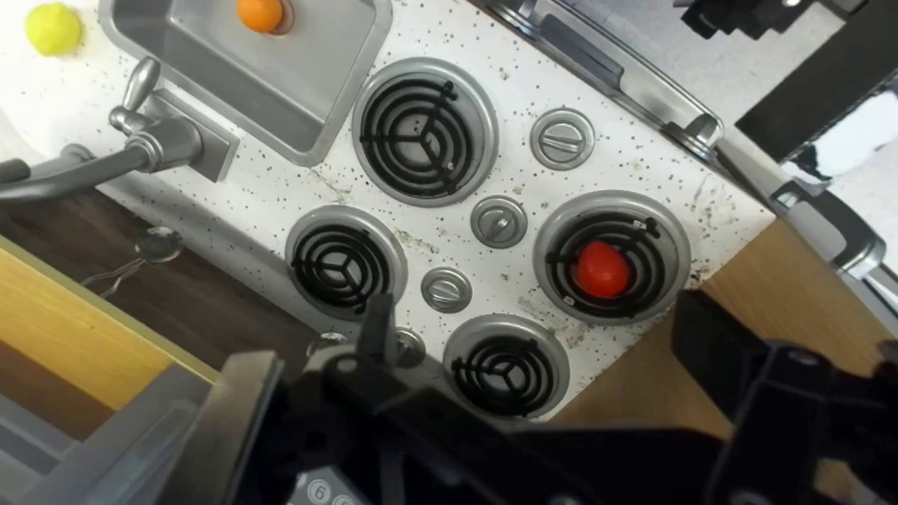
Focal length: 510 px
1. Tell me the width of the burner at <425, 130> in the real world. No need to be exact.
13cm
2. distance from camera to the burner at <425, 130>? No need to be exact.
46cm
